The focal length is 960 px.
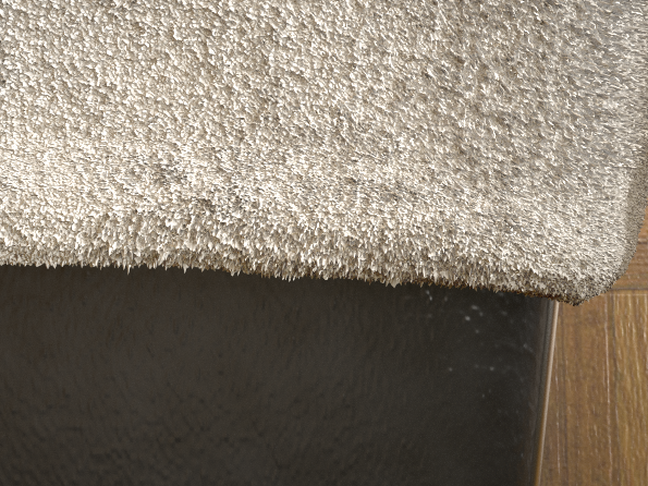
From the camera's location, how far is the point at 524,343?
368 mm

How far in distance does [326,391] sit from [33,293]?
0.37 ft

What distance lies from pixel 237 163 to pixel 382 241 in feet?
0.17

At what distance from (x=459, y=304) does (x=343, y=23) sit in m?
0.12

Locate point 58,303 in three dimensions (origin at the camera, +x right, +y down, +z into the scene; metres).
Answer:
(-0.10, 0.02, 0.34)

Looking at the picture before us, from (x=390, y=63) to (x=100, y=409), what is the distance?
0.17 meters

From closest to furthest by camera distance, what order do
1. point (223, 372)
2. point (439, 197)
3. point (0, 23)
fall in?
point (0, 23) → point (439, 197) → point (223, 372)

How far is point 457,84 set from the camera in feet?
0.99

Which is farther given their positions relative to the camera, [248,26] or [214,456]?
[214,456]

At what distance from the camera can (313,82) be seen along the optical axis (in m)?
0.30

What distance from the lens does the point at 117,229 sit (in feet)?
1.00

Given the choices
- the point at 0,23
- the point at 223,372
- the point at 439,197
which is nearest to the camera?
the point at 0,23

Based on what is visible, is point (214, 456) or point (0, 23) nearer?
point (0, 23)

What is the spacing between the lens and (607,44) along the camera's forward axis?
310 mm

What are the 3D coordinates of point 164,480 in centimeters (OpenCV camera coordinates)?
(-6, 9, 37)

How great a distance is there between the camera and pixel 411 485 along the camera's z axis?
0.38m

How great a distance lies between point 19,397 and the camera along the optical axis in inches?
13.9

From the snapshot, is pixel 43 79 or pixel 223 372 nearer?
pixel 43 79

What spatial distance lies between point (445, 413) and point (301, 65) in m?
0.15

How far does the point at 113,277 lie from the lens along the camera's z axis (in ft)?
1.11

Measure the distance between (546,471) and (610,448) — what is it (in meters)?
0.05

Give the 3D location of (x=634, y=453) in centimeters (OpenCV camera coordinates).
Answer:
(23, 16, 74)

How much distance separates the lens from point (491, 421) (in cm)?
37
